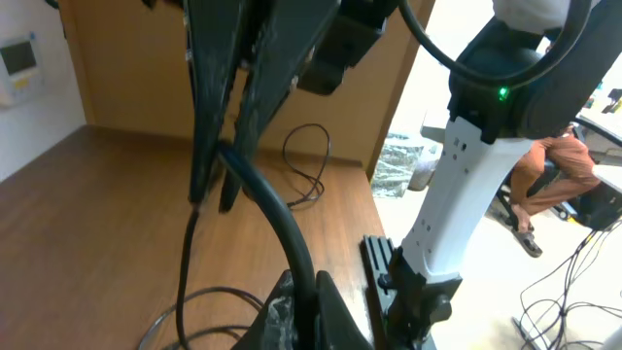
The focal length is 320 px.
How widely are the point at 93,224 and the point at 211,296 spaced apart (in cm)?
27.9

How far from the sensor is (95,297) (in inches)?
18.29

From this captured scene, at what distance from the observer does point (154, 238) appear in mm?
577

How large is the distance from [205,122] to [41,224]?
0.660 metres

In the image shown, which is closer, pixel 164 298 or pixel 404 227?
pixel 164 298

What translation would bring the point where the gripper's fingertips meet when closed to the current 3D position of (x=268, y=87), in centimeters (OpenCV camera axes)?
(-1.3, -6.2, 0.4)

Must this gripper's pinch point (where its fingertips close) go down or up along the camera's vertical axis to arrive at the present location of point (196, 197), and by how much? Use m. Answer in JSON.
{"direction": "up", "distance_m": 0.027}

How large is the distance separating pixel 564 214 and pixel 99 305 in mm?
3193

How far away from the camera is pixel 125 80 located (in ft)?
2.712

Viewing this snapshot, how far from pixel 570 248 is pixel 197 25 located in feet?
9.354

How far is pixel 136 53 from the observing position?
793 mm

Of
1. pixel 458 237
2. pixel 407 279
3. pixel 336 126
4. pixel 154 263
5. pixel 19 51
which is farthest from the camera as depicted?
pixel 336 126

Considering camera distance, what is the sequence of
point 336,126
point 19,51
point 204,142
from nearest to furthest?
1. point 204,142
2. point 19,51
3. point 336,126

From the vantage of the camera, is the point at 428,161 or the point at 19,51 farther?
the point at 428,161

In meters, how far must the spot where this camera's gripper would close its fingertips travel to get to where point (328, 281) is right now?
0.013

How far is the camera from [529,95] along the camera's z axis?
245mm

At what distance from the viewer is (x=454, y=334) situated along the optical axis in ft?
4.792

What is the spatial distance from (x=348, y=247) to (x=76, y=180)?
60.0cm

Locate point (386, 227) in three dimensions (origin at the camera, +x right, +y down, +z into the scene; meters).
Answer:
(0.488, 0.335, 2.063)

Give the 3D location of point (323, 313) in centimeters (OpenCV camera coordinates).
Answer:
(0.2, 2.9, 6.7)

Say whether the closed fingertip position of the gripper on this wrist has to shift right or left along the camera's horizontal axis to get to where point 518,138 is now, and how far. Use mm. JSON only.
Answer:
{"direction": "right", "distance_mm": 186}

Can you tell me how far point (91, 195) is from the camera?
2.111 ft

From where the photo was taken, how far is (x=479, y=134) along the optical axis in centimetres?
28.6

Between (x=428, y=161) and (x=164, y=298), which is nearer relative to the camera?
(x=164, y=298)

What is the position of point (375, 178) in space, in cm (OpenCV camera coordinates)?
(45.5, 2.0, 224.8)

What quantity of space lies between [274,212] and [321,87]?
0.105 meters

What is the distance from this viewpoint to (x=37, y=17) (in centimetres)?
66.7
